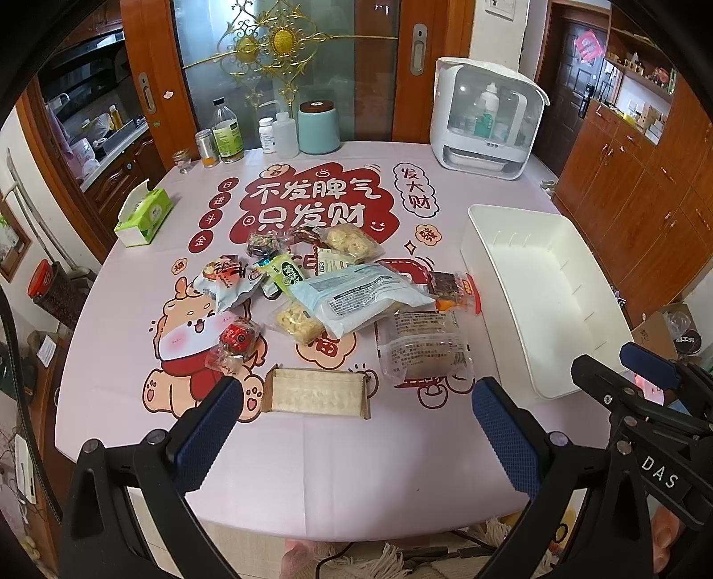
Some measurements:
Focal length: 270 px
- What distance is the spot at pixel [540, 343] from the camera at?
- approximately 34.9 centimetres
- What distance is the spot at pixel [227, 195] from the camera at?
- approximately 54.9 centimetres
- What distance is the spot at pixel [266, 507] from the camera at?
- approximately 24.0 centimetres
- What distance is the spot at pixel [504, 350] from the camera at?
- approximately 30.9 centimetres
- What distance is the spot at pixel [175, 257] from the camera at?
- approximately 44.7 centimetres
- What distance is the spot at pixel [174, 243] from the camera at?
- approximately 46.9 centimetres
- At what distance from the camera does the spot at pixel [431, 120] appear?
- approximately 64.1 centimetres
